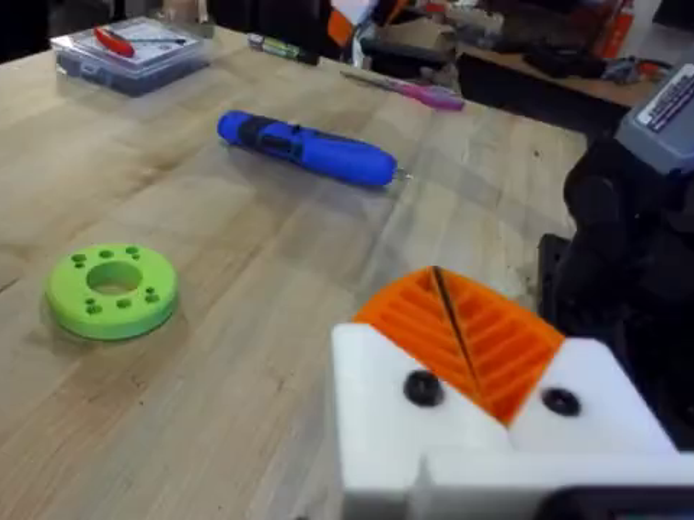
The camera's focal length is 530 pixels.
Let me know the depth of the spot at (407, 57).
A. 57.3 inches B. 38.0 inches C. 86.3 inches
Answer: A
Let me know the depth of the spot at (602, 52).
A. 45.2 inches B. 77.3 inches
Answer: B
Let me know the depth of the spot at (41, 337).
A. 13.3 inches B. 19.6 inches
Answer: A
Let me know the depth of the spot at (354, 211).
A. 21.8 inches B. 10.3 inches C. 46.4 inches
Answer: A
Let me know the depth of the spot at (548, 340).
A. 5.2 inches B. 23.7 inches C. 11.1 inches
Answer: A
Let me know the depth of the spot at (149, 25).
A. 44.0 inches B. 30.7 inches
Answer: B
Along the viewing direction, how far away is the spot at (48, 288)?
A. 7.0 inches B. 13.8 inches
Answer: B
